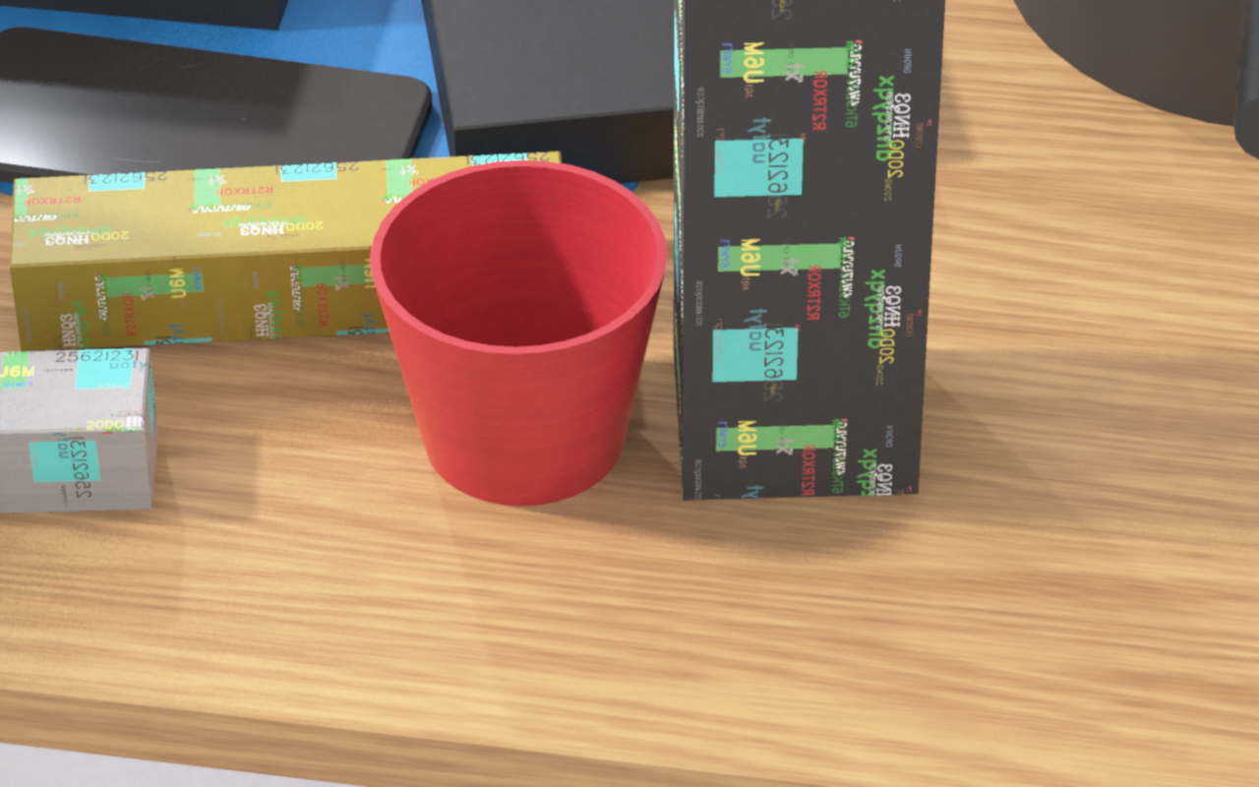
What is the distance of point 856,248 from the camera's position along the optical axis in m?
1.271

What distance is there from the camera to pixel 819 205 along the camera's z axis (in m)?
1.259

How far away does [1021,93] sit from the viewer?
4.884 ft

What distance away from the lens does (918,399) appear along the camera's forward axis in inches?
51.68

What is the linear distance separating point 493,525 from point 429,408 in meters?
0.043

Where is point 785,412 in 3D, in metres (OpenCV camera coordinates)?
(0.048, 0.006, 1.314)

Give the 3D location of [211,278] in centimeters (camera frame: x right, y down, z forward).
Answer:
(-13.4, -3.7, 137.4)

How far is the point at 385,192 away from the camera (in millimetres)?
1390

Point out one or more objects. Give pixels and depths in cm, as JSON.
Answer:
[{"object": "cup", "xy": [520, 289], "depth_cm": 136.5}]

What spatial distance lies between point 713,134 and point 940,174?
23.2 centimetres

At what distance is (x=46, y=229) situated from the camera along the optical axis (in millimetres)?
1377

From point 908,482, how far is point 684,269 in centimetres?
11.5

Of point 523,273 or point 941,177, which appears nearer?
point 523,273

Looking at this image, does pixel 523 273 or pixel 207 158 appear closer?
pixel 523 273

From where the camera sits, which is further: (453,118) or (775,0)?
(453,118)

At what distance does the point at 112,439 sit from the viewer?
4.318 feet

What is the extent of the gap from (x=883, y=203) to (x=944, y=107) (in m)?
0.231

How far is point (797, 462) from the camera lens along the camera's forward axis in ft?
4.360
